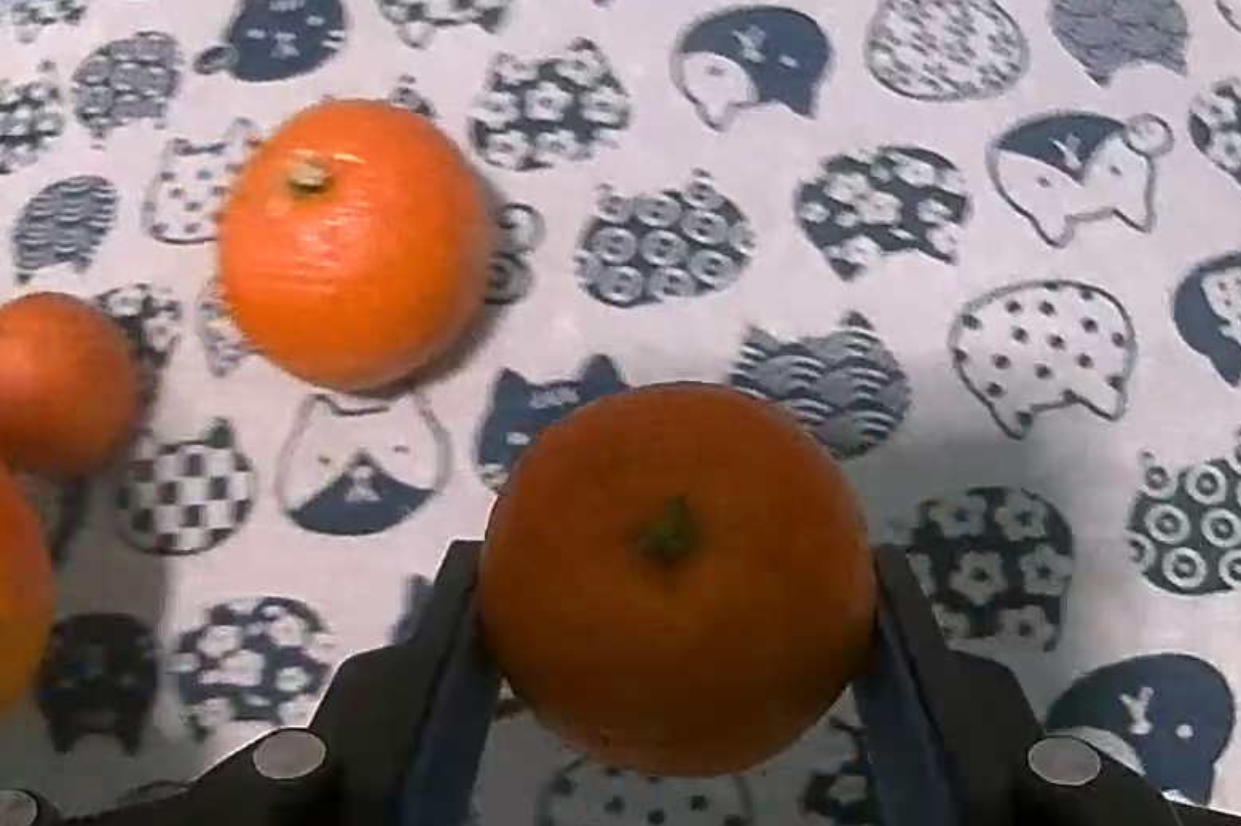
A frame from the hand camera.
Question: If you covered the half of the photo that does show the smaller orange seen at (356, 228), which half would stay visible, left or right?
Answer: right

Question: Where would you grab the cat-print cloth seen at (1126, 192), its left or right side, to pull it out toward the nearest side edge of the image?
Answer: right

